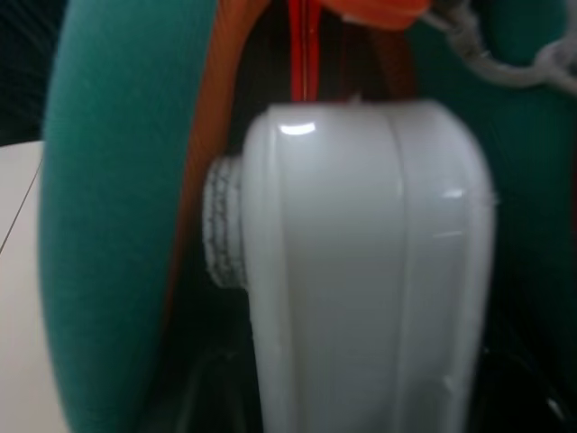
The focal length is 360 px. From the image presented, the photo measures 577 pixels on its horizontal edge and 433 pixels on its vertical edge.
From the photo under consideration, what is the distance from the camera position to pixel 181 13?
0.174 ft

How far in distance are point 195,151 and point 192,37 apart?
0.057ft

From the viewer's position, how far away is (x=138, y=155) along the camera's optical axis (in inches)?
2.12

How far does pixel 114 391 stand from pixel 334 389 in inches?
1.47

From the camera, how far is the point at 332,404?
57mm

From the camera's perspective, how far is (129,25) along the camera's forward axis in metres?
0.051

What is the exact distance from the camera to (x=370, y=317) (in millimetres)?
54

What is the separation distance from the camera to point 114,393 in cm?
6.0

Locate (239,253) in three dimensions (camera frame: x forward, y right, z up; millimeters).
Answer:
(56, -8, -6)

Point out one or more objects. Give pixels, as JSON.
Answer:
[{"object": "white box", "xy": [361, 270]}]

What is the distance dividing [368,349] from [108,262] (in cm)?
4.3

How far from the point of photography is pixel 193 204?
5.9 centimetres

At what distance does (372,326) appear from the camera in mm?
55

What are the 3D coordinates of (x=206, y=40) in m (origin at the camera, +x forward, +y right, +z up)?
(0.057, -0.013, 0.029)

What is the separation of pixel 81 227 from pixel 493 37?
0.246ft
